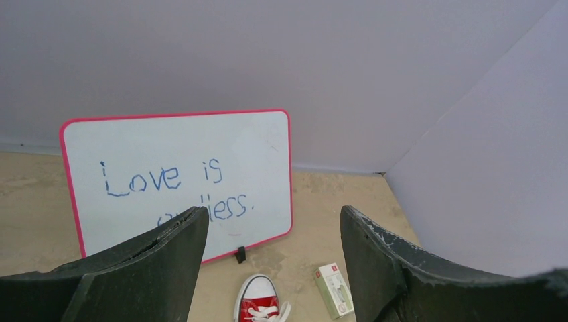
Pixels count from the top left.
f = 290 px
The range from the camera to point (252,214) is 0.63 metres.
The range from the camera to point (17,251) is 0.49 metres.
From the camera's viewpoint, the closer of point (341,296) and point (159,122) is point (159,122).
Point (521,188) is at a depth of 0.69 metres.
